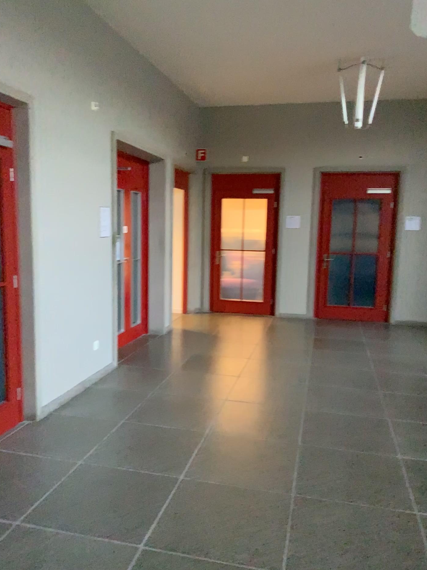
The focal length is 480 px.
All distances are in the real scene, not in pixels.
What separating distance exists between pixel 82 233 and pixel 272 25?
2.67 meters

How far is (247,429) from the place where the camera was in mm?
3739

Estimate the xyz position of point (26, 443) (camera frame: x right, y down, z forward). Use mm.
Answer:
(-1313, 1104, 3407)

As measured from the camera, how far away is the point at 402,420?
3985 millimetres

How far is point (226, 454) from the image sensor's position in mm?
3334

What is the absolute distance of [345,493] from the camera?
2905mm

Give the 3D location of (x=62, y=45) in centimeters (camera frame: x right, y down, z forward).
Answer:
(-125, -197, 398)

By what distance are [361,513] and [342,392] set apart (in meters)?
1.93

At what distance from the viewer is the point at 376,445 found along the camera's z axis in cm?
355

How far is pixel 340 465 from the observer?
3.23 metres

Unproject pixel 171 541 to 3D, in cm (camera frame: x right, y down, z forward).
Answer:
(-21, 128, 244)

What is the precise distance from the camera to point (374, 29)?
179 inches

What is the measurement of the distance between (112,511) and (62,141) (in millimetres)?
2904

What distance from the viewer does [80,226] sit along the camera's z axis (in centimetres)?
450

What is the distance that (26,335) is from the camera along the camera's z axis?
371cm

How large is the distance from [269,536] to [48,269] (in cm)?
263

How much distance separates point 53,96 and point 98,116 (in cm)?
83

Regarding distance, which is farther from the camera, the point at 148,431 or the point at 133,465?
the point at 148,431

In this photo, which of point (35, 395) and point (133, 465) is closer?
point (133, 465)

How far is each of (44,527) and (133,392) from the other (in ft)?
6.52
